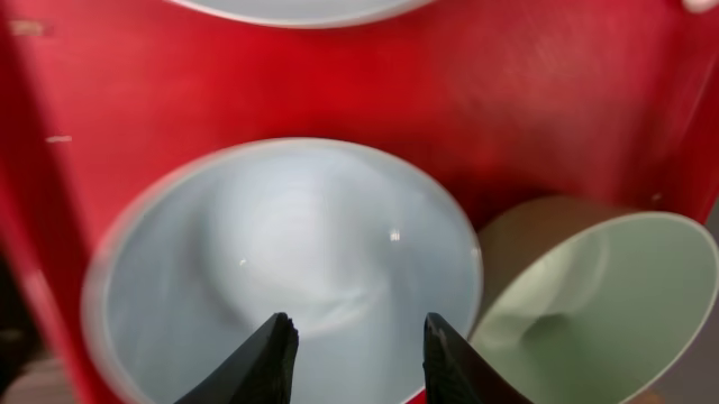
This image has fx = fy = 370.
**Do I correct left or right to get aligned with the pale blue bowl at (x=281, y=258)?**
Left.

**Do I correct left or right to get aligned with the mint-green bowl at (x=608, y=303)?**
Right.

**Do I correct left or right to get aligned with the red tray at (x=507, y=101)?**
Right.

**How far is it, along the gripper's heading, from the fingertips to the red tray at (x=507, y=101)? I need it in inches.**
3 in.

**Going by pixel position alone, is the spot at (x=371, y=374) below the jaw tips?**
Yes.

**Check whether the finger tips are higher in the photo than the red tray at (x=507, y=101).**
No.

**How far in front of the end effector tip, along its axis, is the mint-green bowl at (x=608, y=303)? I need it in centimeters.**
8 cm.

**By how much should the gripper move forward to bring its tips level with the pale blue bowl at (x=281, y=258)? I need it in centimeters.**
6 cm.

